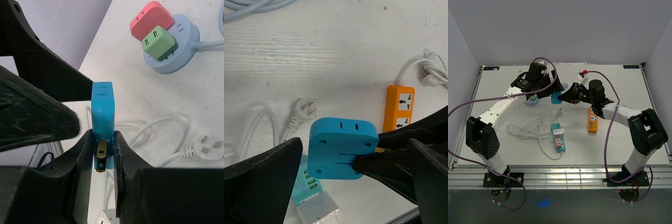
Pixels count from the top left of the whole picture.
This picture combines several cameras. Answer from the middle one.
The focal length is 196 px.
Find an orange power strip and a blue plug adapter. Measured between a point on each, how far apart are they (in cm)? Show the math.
Orange power strip: at (399, 116), depth ~ 39.4 cm
Blue plug adapter: at (342, 148), depth ~ 15.7 cm
Offset across the image ~ 9.7 cm
Depth offset = 39.4 - 15.7 = 23.7 cm
Total distance = sqrt(offset across the image**2 + depth offset**2) = sqrt(9.7**2 + 23.7**2) = 25.6 cm
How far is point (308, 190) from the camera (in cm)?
32.1
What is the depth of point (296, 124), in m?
0.30
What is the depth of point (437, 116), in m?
0.18
